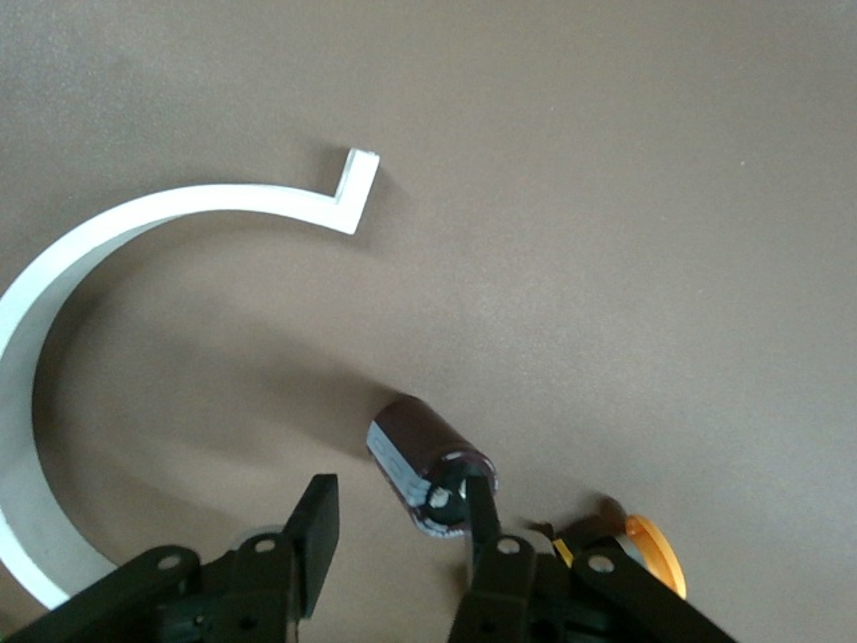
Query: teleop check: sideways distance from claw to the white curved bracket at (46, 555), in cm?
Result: Left: 10.8 cm
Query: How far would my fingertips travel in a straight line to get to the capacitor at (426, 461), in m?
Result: Approx. 0.024 m
